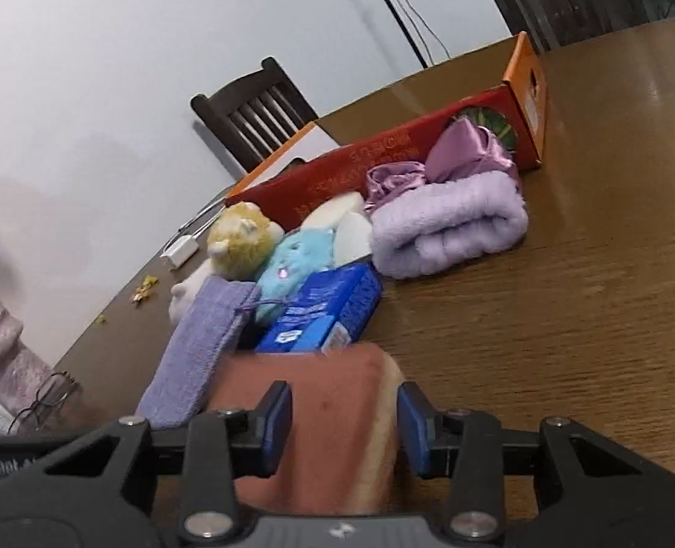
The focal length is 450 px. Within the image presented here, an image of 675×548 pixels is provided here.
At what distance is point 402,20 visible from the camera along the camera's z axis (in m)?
1.598

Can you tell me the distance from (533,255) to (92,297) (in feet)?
2.602

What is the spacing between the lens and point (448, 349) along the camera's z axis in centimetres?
21.7

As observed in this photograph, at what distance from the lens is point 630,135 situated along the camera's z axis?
273mm

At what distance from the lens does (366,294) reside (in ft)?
0.887

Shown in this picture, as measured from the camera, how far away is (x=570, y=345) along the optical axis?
174 millimetres

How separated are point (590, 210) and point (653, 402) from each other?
14.1 centimetres

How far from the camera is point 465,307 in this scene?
23.5cm

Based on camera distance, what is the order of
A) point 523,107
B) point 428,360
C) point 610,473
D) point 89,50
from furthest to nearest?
1. point 89,50
2. point 523,107
3. point 428,360
4. point 610,473

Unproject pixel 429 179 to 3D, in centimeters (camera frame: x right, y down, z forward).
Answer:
(6.4, -6.6, 30.9)

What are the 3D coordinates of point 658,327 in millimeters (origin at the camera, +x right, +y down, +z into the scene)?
(131, 21, 150)

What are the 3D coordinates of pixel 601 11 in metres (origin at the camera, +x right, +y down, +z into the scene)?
(0.704, -0.714, 0.909)

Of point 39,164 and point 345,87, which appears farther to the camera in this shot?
point 345,87

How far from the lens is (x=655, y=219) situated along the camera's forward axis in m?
0.197

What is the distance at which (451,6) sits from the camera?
1.633 meters

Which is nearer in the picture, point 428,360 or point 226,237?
point 428,360

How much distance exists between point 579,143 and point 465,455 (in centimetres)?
31.2

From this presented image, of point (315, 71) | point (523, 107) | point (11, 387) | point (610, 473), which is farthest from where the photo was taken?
point (315, 71)

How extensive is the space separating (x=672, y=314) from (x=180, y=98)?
3.623 ft

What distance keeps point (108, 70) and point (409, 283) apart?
930 mm

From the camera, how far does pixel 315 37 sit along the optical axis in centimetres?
151.9

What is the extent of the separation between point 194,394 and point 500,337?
0.185 metres

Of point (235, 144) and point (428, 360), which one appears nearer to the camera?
point (428, 360)
